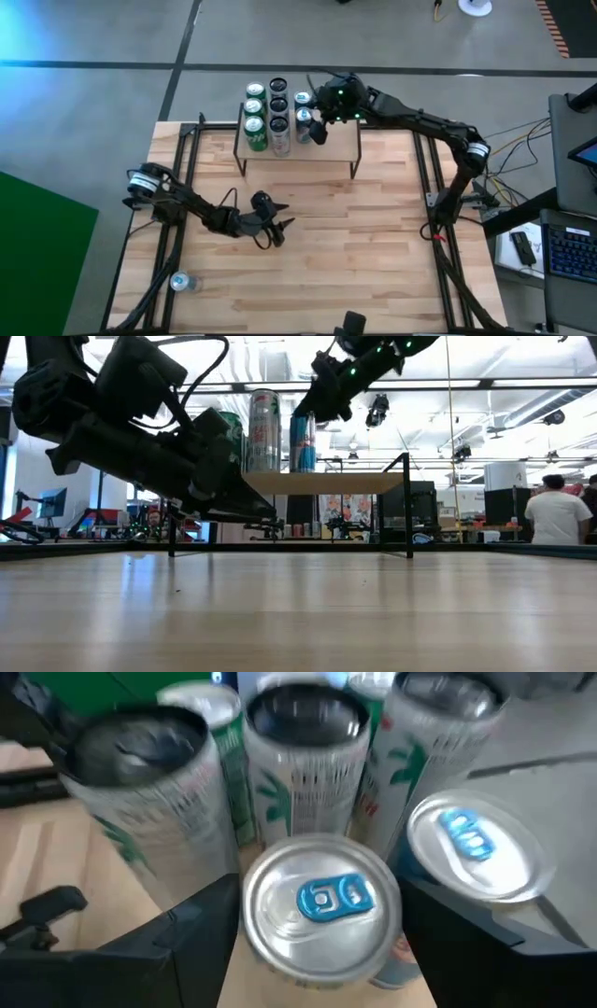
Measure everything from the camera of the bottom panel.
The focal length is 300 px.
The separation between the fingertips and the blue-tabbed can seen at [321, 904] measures 2 cm.
